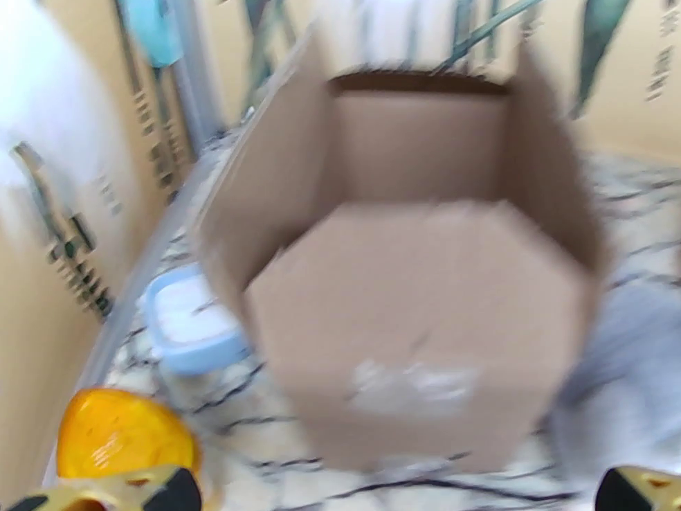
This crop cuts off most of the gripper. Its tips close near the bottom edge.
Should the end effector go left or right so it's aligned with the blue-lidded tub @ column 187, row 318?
Left, as far as I can tell.
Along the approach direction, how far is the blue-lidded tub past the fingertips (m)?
About 0.240 meters.
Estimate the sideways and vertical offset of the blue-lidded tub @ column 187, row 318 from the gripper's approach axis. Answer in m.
Go 0.158 meters to the left and 0.111 meters down.
